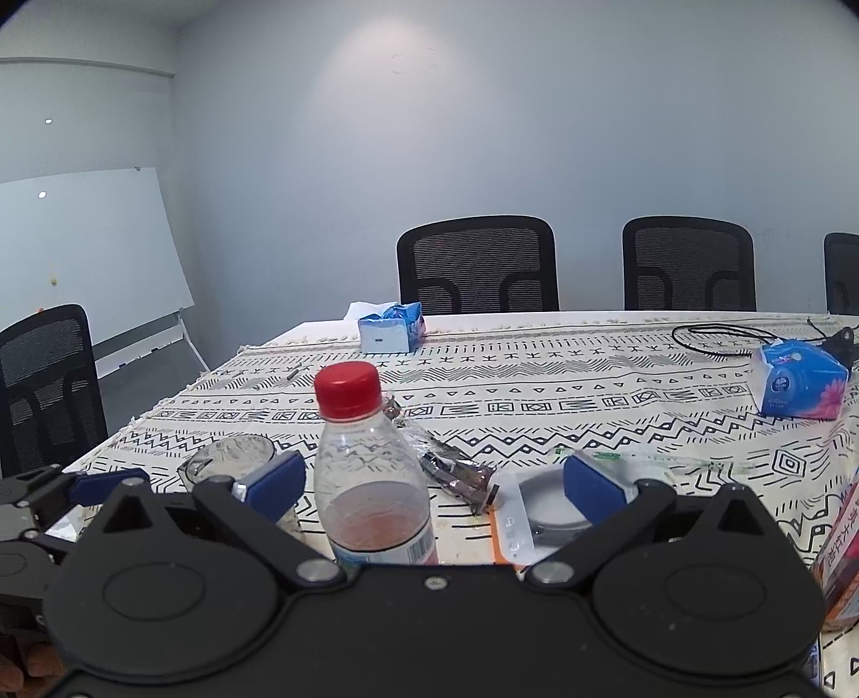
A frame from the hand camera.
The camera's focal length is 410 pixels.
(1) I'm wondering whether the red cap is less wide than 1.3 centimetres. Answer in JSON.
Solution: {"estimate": false}
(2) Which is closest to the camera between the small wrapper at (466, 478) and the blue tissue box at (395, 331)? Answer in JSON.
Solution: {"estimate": "small wrapper"}
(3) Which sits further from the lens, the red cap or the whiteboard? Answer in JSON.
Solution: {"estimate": "whiteboard"}
